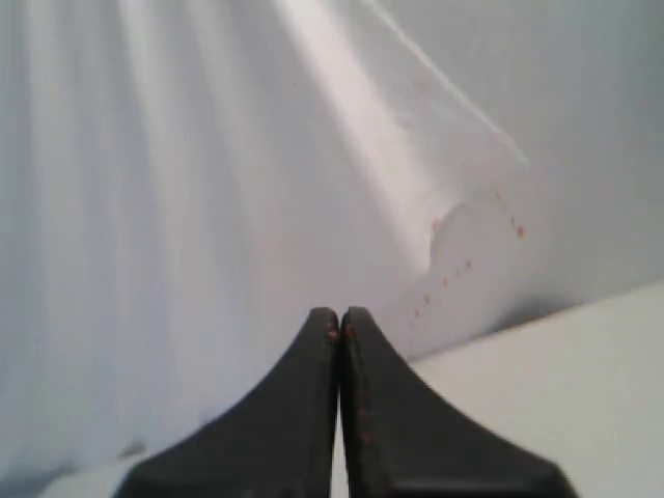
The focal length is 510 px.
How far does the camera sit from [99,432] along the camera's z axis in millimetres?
1000

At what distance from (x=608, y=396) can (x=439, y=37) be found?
42.7 cm

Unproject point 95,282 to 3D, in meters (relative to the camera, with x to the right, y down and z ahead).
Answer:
(-0.376, 0.086, 0.824)

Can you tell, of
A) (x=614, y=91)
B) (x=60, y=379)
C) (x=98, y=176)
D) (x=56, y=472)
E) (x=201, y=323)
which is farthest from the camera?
(x=56, y=472)

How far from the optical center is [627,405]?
522 millimetres

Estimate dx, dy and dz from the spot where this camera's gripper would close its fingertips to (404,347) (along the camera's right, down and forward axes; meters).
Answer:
(0.108, 0.144, 0.648)

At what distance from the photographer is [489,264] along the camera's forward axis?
685 mm

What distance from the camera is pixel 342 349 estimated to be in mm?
100

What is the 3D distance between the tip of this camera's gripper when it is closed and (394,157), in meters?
0.509

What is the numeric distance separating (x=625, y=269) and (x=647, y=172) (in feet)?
0.426

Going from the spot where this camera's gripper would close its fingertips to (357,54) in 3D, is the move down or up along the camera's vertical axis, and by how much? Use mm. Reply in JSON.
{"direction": "up", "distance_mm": 226}

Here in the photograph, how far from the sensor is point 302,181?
658 mm

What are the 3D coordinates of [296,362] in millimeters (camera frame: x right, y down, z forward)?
(-6, 23, 89)

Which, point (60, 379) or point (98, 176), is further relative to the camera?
point (60, 379)

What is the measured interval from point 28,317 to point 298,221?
0.543 m

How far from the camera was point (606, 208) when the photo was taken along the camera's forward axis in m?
0.626

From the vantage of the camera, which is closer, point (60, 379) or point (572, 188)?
point (572, 188)

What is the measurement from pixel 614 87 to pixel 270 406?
0.615 meters

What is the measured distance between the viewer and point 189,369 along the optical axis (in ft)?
2.859

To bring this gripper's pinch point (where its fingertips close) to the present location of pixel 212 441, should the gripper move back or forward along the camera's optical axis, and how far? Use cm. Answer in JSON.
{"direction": "back", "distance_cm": 5.7}

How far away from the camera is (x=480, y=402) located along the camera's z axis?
0.631 m

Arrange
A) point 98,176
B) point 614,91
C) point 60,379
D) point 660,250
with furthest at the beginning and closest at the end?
point 60,379
point 98,176
point 660,250
point 614,91

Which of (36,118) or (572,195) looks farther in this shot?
(36,118)

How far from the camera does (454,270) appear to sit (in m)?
0.697

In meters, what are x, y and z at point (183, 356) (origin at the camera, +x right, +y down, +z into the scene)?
(-0.247, 0.213, 0.859)

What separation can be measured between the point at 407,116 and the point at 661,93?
0.273 meters

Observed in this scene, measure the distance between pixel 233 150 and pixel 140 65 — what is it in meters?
0.150
